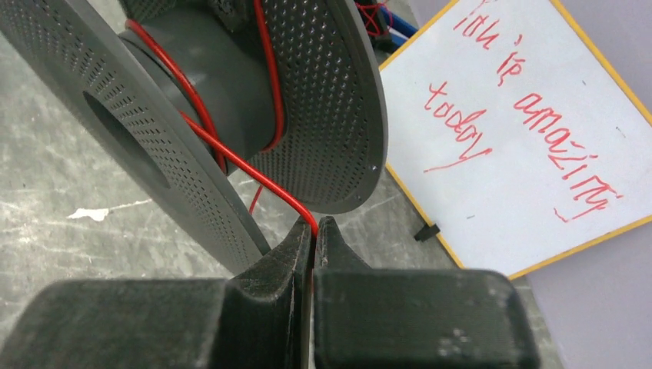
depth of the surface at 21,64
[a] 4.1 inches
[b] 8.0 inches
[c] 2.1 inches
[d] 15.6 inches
[d] 15.6 inches
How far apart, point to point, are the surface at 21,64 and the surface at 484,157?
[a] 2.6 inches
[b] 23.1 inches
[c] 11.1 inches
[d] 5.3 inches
[b] 23.1 inches
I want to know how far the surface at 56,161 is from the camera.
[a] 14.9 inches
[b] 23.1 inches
[a] 14.9 inches
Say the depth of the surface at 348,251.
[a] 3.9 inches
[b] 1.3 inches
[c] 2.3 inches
[a] 3.9 inches
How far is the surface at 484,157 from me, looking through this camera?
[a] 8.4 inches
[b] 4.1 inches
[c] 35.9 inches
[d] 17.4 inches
[d] 17.4 inches
